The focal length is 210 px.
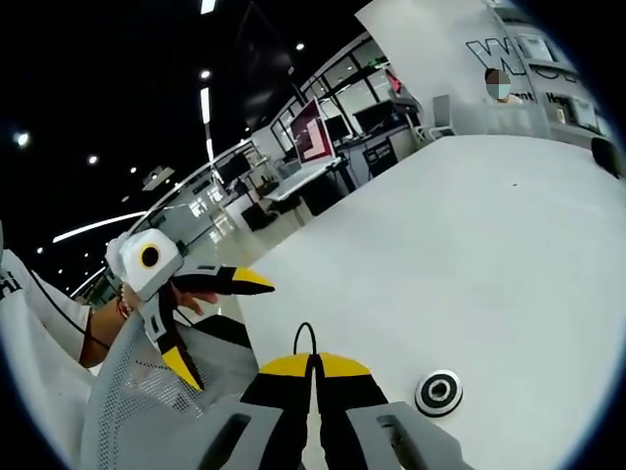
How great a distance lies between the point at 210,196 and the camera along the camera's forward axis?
447.3cm

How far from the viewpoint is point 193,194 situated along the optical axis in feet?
13.976

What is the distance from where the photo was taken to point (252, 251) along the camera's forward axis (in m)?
3.076

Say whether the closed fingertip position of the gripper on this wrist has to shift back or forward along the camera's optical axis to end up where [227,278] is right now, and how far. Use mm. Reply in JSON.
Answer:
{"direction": "forward", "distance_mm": 86}

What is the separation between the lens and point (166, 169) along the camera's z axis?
3528mm

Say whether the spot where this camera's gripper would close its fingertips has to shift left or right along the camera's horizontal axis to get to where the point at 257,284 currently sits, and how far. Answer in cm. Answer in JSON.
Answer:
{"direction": "left", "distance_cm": 6.4}

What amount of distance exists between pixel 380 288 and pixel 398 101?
2.378 m

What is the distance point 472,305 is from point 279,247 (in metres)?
0.487

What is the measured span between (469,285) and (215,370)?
34.4 cm

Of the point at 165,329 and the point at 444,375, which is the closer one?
the point at 444,375

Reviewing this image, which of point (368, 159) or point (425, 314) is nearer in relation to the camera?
point (425, 314)

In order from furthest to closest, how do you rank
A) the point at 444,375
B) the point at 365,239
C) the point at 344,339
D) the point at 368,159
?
the point at 368,159
the point at 365,239
the point at 344,339
the point at 444,375

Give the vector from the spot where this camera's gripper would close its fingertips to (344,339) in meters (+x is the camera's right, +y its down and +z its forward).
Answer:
(0.032, 0.045, 0.110)

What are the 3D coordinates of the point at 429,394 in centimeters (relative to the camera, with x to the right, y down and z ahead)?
(9.4, 11.6, 12.0)

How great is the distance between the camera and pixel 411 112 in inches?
68.93

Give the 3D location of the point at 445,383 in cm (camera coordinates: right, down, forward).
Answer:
(10.7, 10.8, 12.0)

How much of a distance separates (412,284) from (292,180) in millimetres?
634

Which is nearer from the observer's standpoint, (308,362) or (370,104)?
(308,362)

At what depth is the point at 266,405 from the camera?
5.4cm

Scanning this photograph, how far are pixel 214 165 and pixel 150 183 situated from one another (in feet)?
5.540

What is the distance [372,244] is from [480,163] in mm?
456

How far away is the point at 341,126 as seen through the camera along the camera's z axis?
234.0 cm

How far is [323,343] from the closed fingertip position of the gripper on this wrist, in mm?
132

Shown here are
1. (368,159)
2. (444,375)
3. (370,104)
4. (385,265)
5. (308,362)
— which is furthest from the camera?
(370,104)

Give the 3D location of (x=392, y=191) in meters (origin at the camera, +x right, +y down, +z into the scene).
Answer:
(0.213, -0.165, 0.523)

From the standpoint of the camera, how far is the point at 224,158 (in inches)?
175.16

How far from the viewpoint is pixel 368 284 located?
0.965 feet
